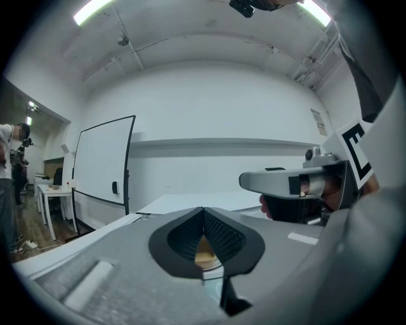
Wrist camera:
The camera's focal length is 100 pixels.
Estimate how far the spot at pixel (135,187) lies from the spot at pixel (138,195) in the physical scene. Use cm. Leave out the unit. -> 10.0
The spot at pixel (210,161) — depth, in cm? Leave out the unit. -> 106.8
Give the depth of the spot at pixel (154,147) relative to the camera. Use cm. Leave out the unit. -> 110.1
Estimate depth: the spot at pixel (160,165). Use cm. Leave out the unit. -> 106.4
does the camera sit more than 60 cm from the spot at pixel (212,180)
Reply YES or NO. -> YES
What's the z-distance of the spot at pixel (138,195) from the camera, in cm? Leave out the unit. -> 100.5
